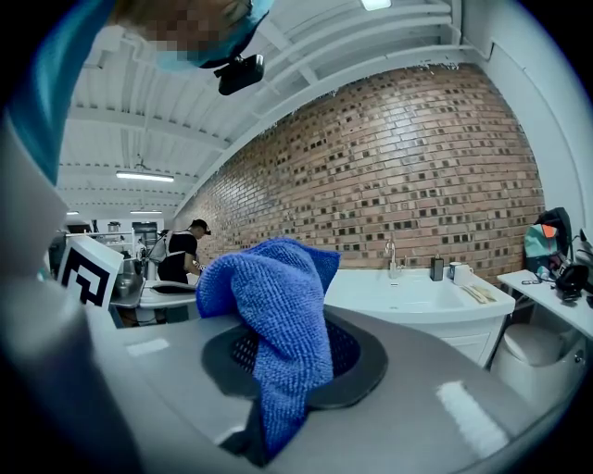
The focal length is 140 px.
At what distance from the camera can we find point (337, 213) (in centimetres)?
101.5

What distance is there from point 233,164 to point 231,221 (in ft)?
2.904

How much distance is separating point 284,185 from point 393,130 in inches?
39.42

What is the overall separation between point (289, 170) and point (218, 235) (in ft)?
5.780

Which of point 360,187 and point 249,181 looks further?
point 249,181

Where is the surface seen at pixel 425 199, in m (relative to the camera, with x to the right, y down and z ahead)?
(0.785, -0.224, 0.664)

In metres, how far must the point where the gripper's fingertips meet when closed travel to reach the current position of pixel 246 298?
0.049

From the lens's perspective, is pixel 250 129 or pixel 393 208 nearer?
pixel 393 208

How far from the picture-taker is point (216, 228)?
228.9 cm

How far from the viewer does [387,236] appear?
0.822 metres

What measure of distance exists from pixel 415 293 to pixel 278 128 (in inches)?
73.02

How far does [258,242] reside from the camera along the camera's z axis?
1.581m

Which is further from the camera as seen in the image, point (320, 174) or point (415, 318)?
point (320, 174)

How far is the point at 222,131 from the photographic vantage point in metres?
1.782

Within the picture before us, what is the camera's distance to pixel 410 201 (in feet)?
2.370

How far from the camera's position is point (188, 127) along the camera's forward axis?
1.464 metres

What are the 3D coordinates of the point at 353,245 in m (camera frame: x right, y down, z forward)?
(0.402, 0.070, 0.962)

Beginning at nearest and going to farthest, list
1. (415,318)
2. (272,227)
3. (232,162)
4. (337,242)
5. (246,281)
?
(246,281)
(415,318)
(337,242)
(272,227)
(232,162)

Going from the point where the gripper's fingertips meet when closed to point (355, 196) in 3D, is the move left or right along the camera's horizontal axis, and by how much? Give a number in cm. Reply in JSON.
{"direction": "right", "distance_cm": 41.7}

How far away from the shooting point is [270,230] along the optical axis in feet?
4.755

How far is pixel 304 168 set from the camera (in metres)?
1.157

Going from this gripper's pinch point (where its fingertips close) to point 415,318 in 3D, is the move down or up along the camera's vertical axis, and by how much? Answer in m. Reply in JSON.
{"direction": "down", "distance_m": 0.249}

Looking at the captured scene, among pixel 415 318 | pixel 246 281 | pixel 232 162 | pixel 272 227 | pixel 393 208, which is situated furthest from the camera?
pixel 232 162

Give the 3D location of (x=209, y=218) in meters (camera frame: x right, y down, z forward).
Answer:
(-1.698, -0.352, 2.450)

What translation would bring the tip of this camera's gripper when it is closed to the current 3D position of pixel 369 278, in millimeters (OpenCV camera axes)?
(463, 215, 705)

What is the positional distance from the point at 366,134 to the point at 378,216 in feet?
1.997

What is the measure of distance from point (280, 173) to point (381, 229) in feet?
3.433
